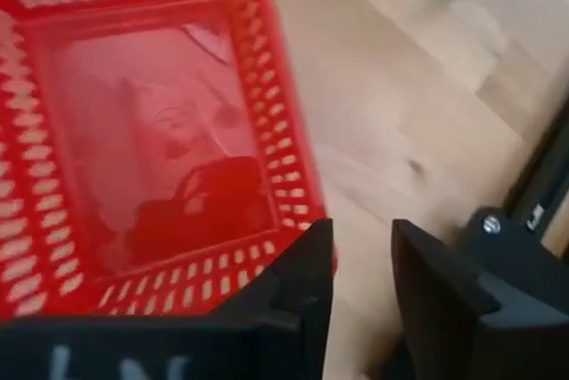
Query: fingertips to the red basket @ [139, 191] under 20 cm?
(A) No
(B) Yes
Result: (B) Yes
